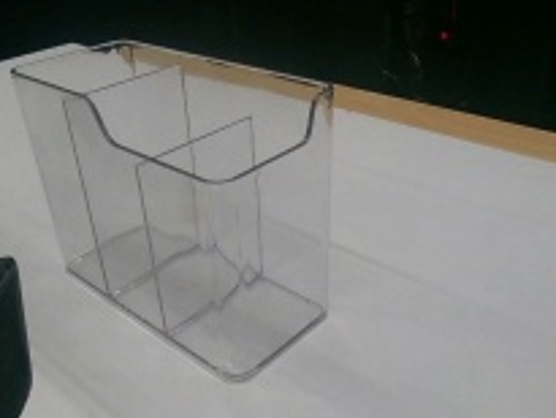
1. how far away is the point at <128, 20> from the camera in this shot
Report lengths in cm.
~106.8 centimetres
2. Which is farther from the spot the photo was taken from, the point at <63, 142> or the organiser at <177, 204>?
the point at <63, 142>
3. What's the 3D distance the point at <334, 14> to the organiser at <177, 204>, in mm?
~1602 millimetres
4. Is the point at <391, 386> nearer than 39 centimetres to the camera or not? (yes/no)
yes
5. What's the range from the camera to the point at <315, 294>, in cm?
~24.5 centimetres
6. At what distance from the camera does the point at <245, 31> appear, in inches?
~68.9 inches
